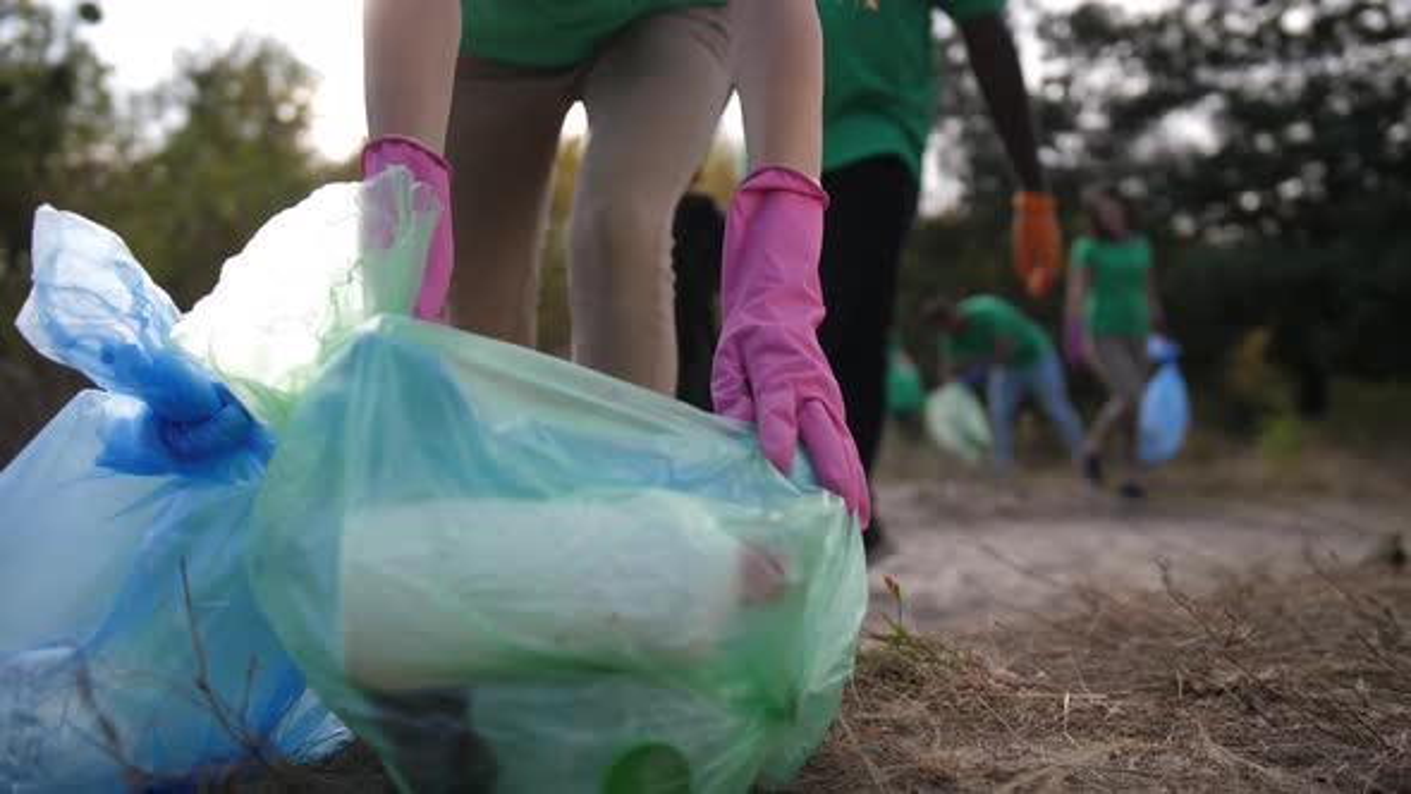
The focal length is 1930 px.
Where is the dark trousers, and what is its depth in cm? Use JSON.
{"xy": [864, 285], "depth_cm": 414.9}
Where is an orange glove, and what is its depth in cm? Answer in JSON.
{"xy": [1036, 242], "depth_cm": 470.2}
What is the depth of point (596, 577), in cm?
235.4
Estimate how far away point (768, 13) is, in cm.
286.9
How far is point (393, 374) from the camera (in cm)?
243.0
